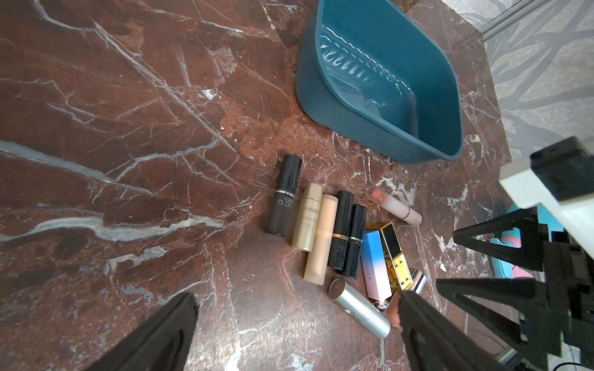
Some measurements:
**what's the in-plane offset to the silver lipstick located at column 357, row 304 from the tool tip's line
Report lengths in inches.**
right by 2.4, then down by 4.2

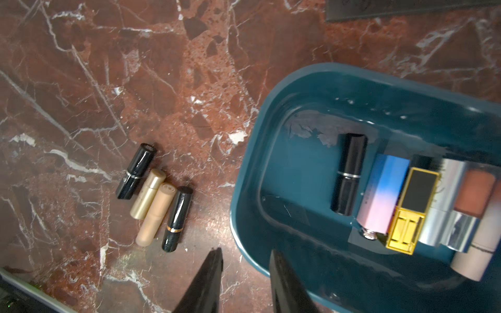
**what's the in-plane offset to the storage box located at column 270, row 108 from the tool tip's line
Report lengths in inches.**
right by 0.8, then up by 2.3

